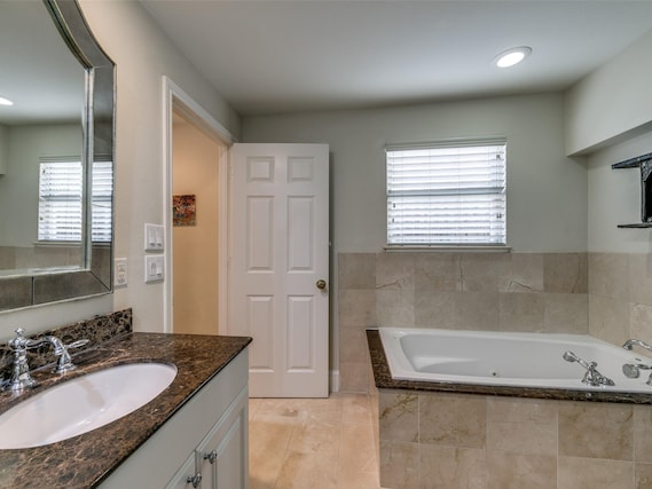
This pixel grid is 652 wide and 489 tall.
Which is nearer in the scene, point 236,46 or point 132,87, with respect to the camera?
point 132,87

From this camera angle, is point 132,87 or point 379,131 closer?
point 132,87

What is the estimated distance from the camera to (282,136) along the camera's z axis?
99.9 inches

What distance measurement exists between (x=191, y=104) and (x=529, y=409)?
236 centimetres

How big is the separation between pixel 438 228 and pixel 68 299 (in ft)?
7.61

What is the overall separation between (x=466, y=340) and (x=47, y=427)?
94.3 inches

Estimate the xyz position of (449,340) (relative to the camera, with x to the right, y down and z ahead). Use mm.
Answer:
(938, 737, 2330)

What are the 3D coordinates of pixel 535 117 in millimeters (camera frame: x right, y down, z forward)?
(1569, -957, 2328)

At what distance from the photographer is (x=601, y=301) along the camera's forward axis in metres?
2.18

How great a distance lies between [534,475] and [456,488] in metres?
0.35

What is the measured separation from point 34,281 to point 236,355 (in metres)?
0.67

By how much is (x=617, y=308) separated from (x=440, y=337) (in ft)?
3.61

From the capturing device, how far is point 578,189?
2313mm

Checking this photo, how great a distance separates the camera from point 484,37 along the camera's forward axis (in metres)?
1.65

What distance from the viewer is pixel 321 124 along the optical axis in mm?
2503

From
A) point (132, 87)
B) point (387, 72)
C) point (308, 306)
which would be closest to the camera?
point (132, 87)

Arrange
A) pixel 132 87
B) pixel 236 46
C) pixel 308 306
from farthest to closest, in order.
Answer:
pixel 308 306, pixel 236 46, pixel 132 87

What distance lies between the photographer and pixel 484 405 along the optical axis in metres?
1.43

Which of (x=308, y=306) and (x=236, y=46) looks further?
(x=308, y=306)

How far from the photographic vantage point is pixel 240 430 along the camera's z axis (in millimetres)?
1142

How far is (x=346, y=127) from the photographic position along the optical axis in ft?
8.18

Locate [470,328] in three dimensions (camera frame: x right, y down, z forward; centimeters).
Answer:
(112, 65, 239)

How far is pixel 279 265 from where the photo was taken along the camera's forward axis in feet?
7.63
